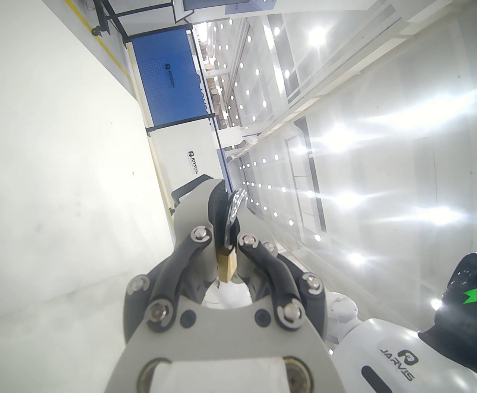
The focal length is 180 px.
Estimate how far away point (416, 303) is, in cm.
324.0
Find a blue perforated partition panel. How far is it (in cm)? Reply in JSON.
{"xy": [167, 82], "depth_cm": 283.3}
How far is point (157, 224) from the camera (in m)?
0.581
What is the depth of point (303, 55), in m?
3.903
